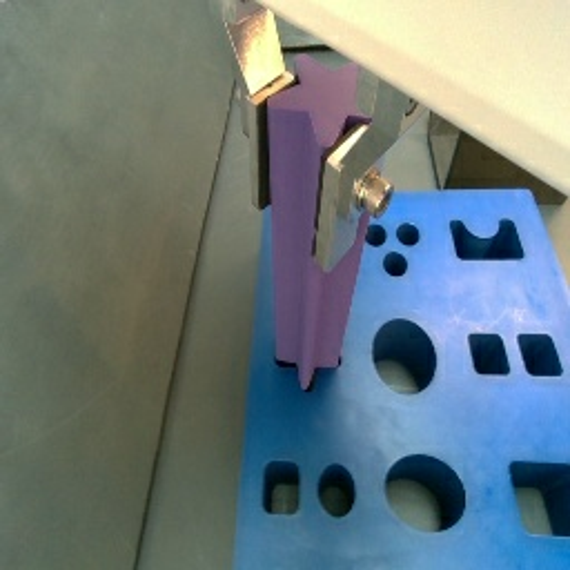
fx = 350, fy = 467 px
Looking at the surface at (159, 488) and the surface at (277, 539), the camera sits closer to the surface at (277, 539).
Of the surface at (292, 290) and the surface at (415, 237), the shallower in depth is the surface at (292, 290).
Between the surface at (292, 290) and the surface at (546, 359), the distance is nineteen centimetres.
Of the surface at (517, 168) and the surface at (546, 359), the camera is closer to the surface at (546, 359).
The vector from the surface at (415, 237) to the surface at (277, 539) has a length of twenty centimetres.
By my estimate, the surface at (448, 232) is twenty-eight centimetres from the camera.
